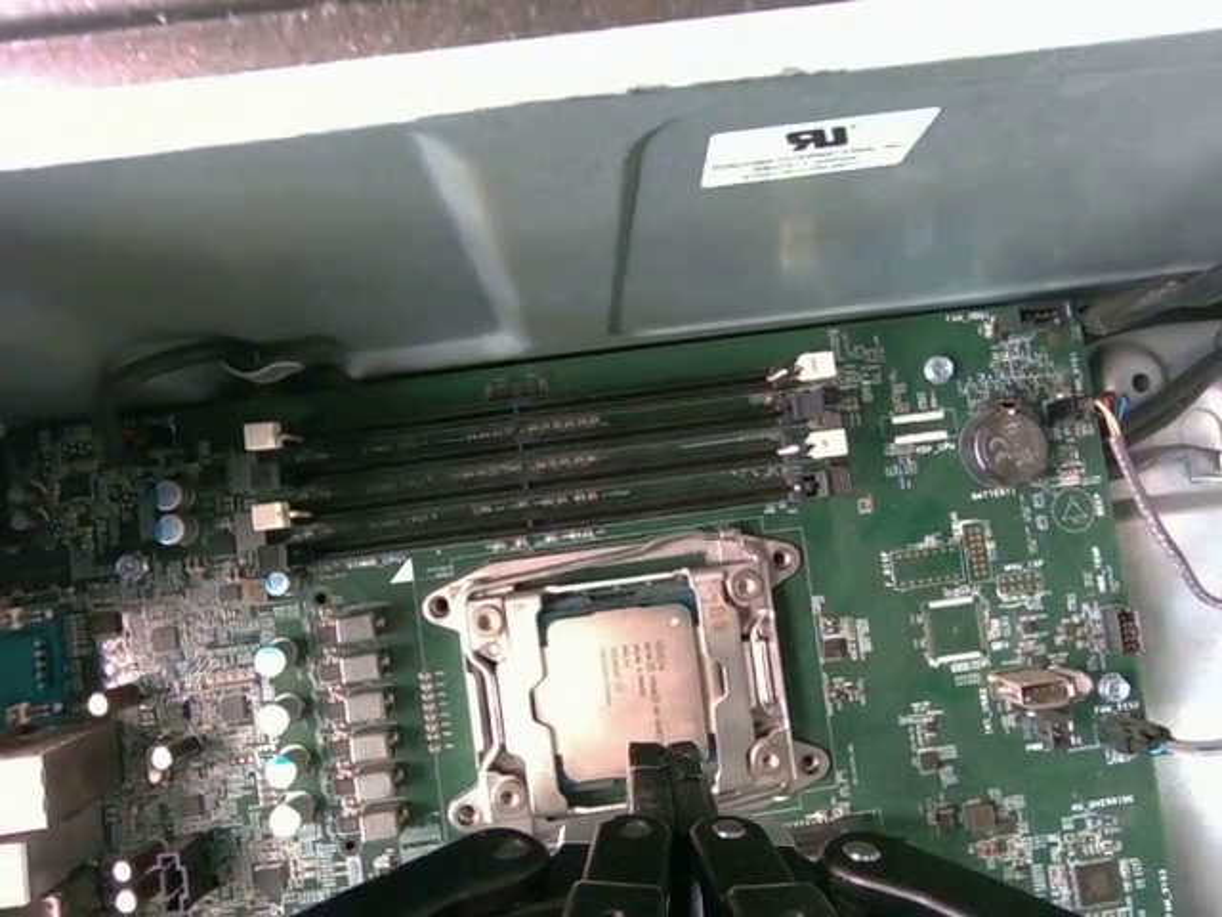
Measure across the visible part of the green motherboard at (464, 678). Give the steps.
Physical size ≈ 30.0 cm
Endpoints: (27, 727), (1125, 605)
Apparent size = sqrt((1125 - 27)^2 + (727 - 605)^2) = 1105 px
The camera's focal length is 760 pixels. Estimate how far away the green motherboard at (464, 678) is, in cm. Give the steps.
Depth = focal length * physical size / apparent size = 760 * 30.0 / 1105 = 20.6 cm
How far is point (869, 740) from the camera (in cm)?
20.6
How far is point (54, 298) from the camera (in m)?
0.13
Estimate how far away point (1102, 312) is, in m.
0.20
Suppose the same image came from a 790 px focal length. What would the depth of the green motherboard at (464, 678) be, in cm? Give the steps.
Depth = focal length * physical size / apparent size = 790 * 30.0 / 1105 = 21.4 cm
